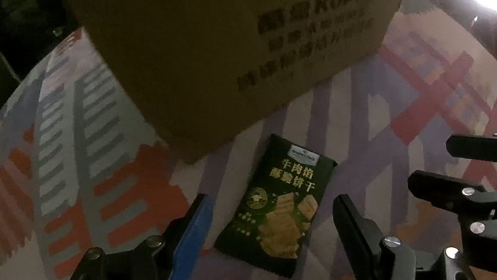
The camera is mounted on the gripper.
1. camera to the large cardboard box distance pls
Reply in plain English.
The scene depth at the large cardboard box is 8 centimeters.
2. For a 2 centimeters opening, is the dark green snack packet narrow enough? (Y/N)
N
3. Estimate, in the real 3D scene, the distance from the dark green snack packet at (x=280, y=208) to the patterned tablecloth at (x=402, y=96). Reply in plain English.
From the dark green snack packet to the patterned tablecloth it is 16 centimeters.
